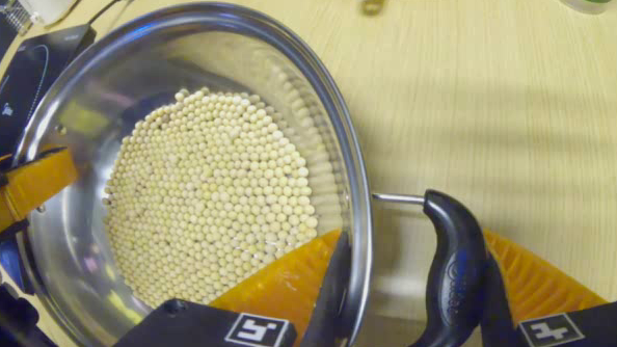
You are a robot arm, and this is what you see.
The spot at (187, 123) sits 25 centimetres from the camera.
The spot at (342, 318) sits 11 centimetres from the camera.
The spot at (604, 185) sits 15 centimetres from the camera.
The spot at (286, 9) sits 27 centimetres from the camera.
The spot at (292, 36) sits 15 centimetres from the camera.
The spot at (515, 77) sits 19 centimetres from the camera.
